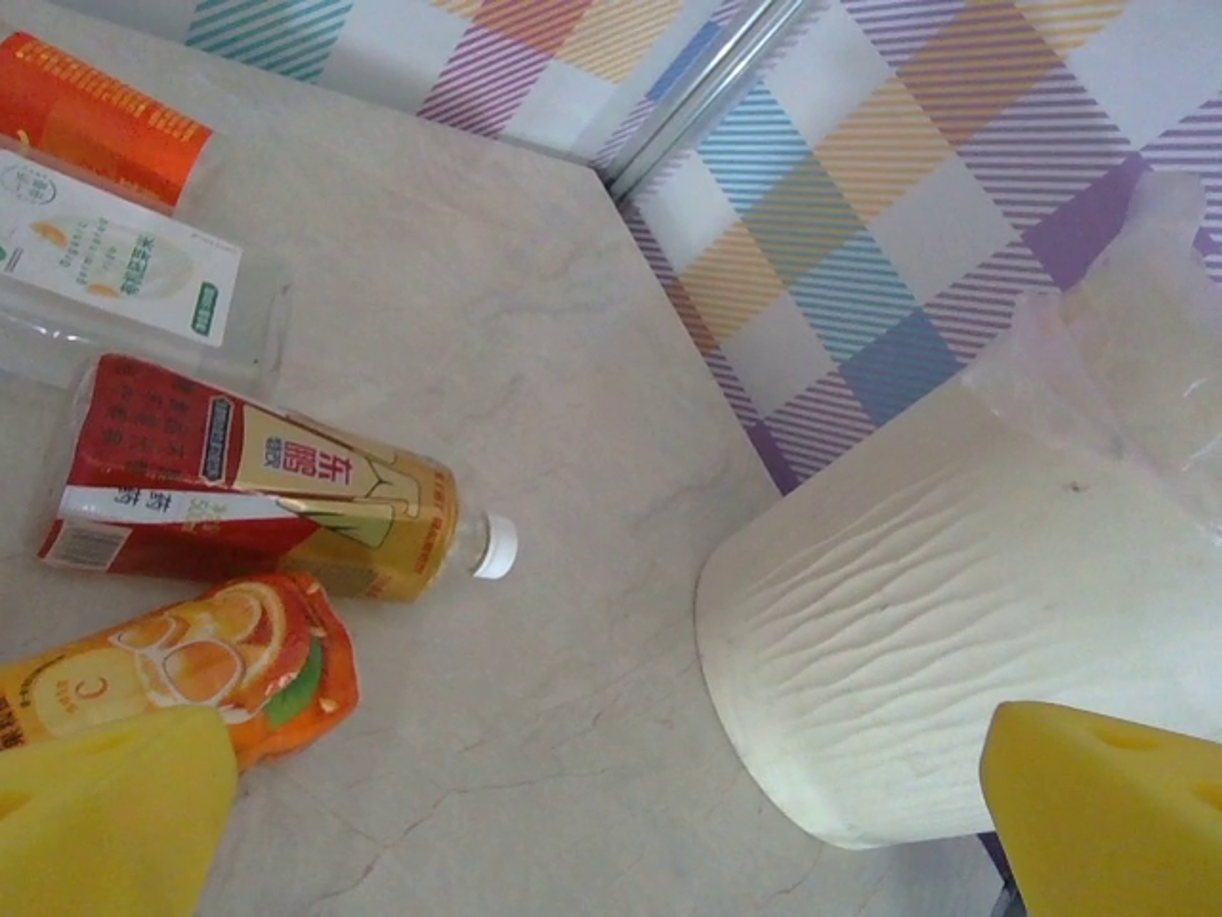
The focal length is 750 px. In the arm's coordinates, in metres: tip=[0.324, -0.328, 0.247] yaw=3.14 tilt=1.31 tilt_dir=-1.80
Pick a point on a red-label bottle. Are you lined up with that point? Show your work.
Red-label bottle: at (251, 497)
Spot straight below the gripper: below the image
Offset right in the image ≈ -0.028 m
Offset up in the image ≈ 0.132 m
Image right, in the arm's axes = (cos(yaw), sin(yaw)) = (cos(3.14), sin(3.14)) = (-1.000, 0.002)
Image up, in the arm's axes = (-sin(yaw), cos(yaw)) = (-0.002, -1.000)
Move = offset right × image right + offset up × image up = -0.028 × (-1.000, 0.002) + 0.132 × (-0.002, -1.000) = (0.028, -0.132) m
Target = tip + move = (0.324, -0.328) + (0.028, -0.132) = (0.352, -0.460) m
Distance to move = √(0.028² + (-0.132)²) = 0.135 m
Lined up (within 0.02 m)? 0.135 ≥ 0.02, so no
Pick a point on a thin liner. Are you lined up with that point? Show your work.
Thin liner: at (1146, 365)
Spot straight below the gripper: below the image
Offset right in the image ≈ 0.238 m
Offset up in the image ≈ 0.202 m
Image right, in the arm's axes = (cos(yaw), sin(yaw)) = (cos(3.14), sin(3.14)) = (-1.000, 0.002)
Image up, in the arm's axes = (-sin(yaw), cos(yaw)) = (-0.002, -1.000)
Move = offset right × image right + offset up × image up = 0.238 × (-1.000, 0.002) + 0.202 × (-0.002, -1.000) = (-0.238, -0.202) m
Target = tip + move = (0.324, -0.328) + (-0.238, -0.202) = (0.086, -0.530) m
Distance to move = √((-0.238)² + (-0.202)²) = 0.312 m
Lined up (within 0.02 m)? 0.312 ≥ 0.02, so no
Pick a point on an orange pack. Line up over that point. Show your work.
Orange pack: at (193, 669)
Spot straight below the gripper: below the image
Offset right in the image ≈ -0.024 m
Offset up in the image ≈ 0.071 m
Image right, in the arm's axes = (cos(yaw), sin(yaw)) = (cos(3.14), sin(3.14)) = (-1.000, 0.002)
Image up, in the arm's axes = (-sin(yaw), cos(yaw)) = (-0.002, -1.000)
Move = offset right × image right + offset up × image up = -0.024 × (-1.000, 0.002) + 0.071 × (-0.002, -1.000) = (0.024, -0.071) m
Target = tip + move = (0.324, -0.328) + (0.024, -0.071) = (0.348, -0.399) m
Distance to move = √(0.024² + (-0.071)²) = 0.075 m
Lined up before the move (within 0.02 m)? 0.075 ≥ 0.02, so no
